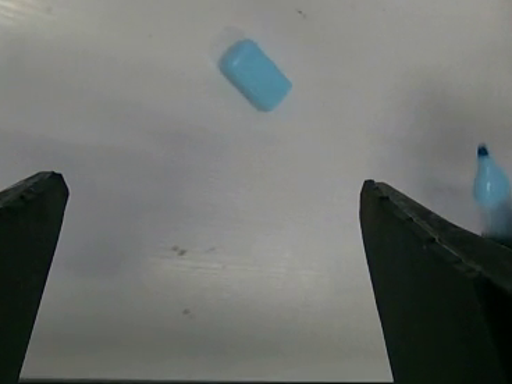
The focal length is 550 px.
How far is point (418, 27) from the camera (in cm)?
36.5
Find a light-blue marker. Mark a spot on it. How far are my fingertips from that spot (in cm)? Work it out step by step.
Where the fingertips would meet: pixel (208, 188), depth ≈ 14.9 cm
Light-blue marker: pixel (491, 191), depth ≈ 27.3 cm
Forward = object depth − fingertip depth = 27.3 − 14.9 = 12.4 cm
Right of the fingertips ≈ 13.7 cm
Down from the fingertips ≈ 1.5 cm
Distance = √(forward² + right² + down²) = √(12.4² + 13.7² + 1.5²) = 18.5 cm
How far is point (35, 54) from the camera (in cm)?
27.7
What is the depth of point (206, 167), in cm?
32.3
